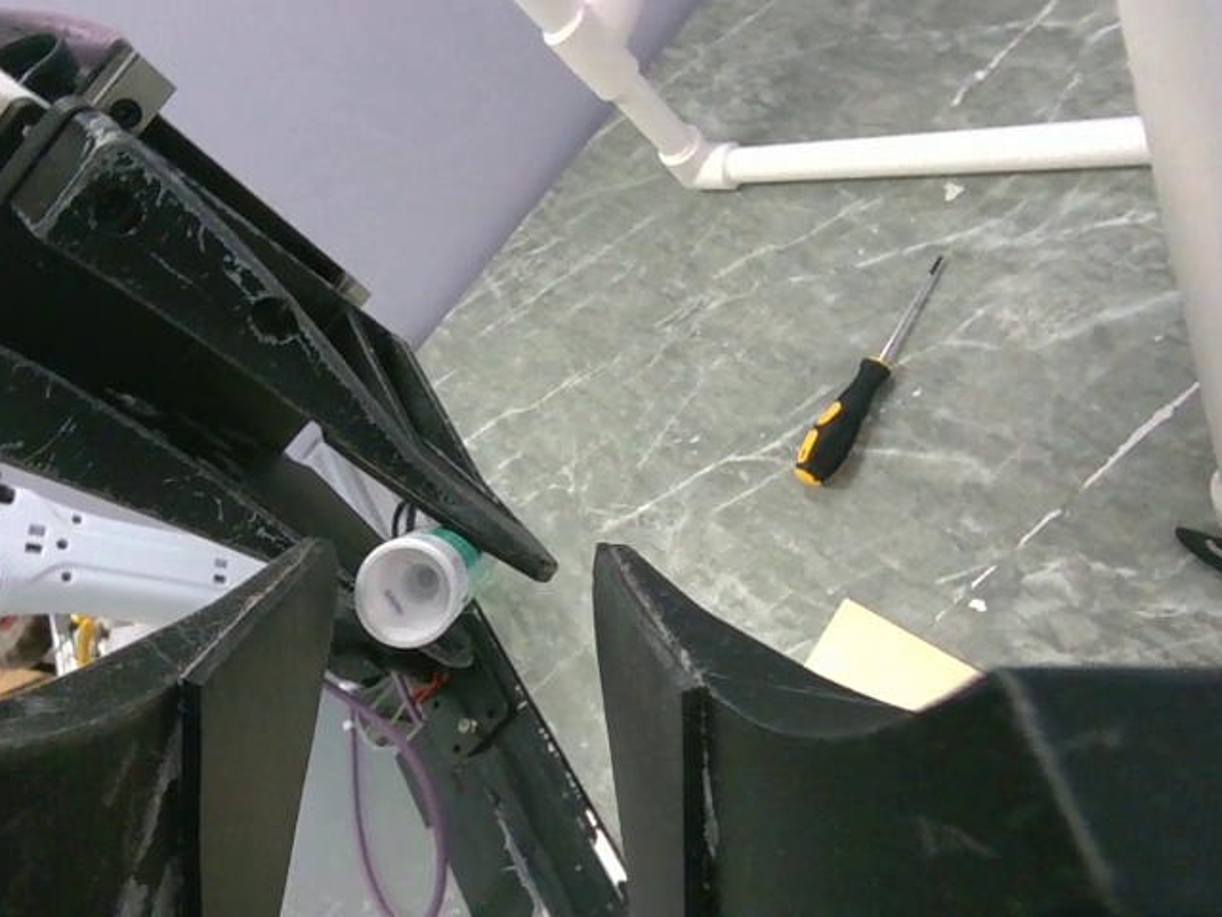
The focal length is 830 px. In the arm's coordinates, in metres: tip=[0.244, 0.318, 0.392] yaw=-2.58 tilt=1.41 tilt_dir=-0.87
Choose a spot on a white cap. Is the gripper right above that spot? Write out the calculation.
White cap: at (413, 583)
Going straight down, the gripper lands at: (987, 768)
Error right in the picture ≈ -0.021 m
Error up in the picture ≈ 0.001 m
Picture right, in the arm's axes = (cos(yaw), sin(yaw)) = (cos(-2.58), sin(-2.58)) = (-0.846, -0.533)
Picture up, in the arm's axes = (-sin(yaw), cos(yaw)) = (0.533, -0.846)
Move = error right × picture right + error up × picture up = -0.021 × (-0.846, -0.533) + 0.001 × (0.533, -0.846) = (0.018, 0.010) m
New position = tip + move = (0.244, 0.318) + (0.018, 0.010) = (0.262, 0.328) m
Length of the move = √(0.018² + 0.010²) = 0.021 m
Lined up (within 0.02 m)? 0.021 ≥ 0.02, so no
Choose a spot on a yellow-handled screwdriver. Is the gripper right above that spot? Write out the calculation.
Yellow-handled screwdriver: at (829, 440)
Going straight down, the gripper lands at: (987, 768)
Error right in the picture ≈ -0.033 m
Error up in the picture ≈ 0.184 m
Picture right, in the arm's axes = (cos(yaw), sin(yaw)) = (cos(-2.58), sin(-2.58)) = (-0.846, -0.533)
Picture up, in the arm's axes = (-sin(yaw), cos(yaw)) = (0.533, -0.846)
Move = error right × picture right + error up × picture up = -0.033 × (-0.846, -0.533) + 0.184 × (0.533, -0.846) = (0.126, -0.138) m
New position = tip + move = (0.244, 0.318) + (0.126, -0.138) = (0.370, 0.180) m
Length of the move = √(0.126² + (-0.138)²) = 0.187 m
Lined up (within 0.02 m)? 0.187 ≥ 0.02, so no
